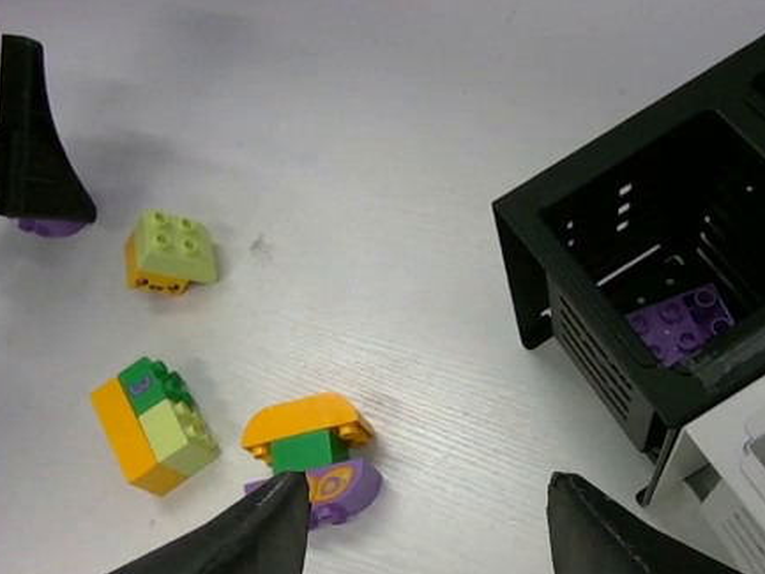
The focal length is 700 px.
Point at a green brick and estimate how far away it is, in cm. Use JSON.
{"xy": [315, 449], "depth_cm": 34.5}
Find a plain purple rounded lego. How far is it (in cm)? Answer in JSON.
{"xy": [48, 228], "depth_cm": 46.6}
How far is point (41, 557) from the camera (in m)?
0.391
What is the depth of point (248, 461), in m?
0.386
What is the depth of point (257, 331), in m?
0.416
